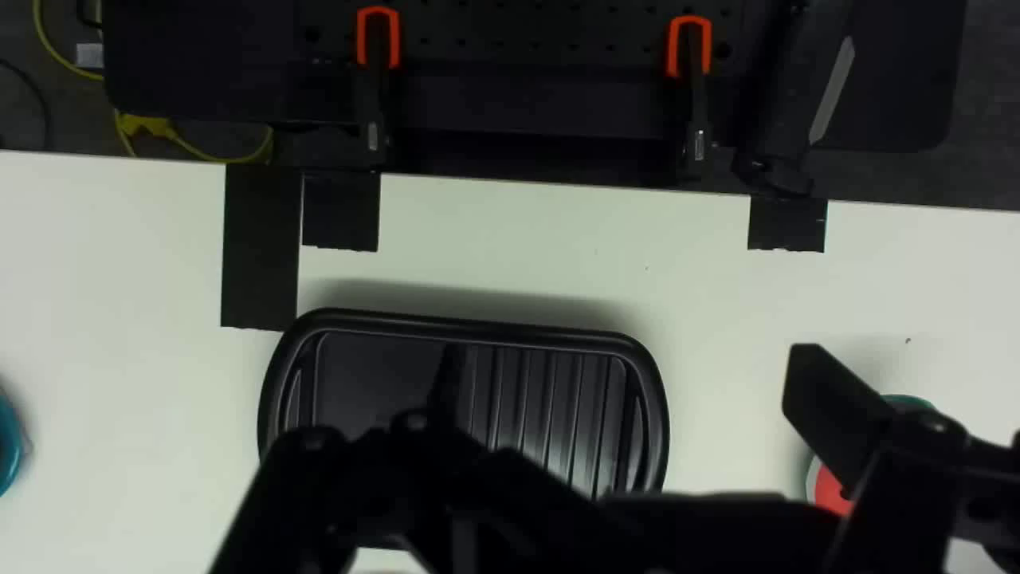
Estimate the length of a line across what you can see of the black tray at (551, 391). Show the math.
True span ≈ 25.2 cm
Edges: (267, 373), (667, 423)
Span in the image = √((667 - 267)² + (423 - 373)²) = 403 px
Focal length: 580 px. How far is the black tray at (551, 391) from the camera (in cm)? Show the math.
Depth = focal length · true span / span in the image = 580 · 25.2 / 403 = 36.3 cm
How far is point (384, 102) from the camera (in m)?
0.38
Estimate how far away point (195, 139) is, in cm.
108.3
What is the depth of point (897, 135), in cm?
41.3
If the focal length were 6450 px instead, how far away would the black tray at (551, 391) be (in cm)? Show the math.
Depth = focal length · true span / span in the image = 6450 · 25.2 / 403 = 403.3 cm
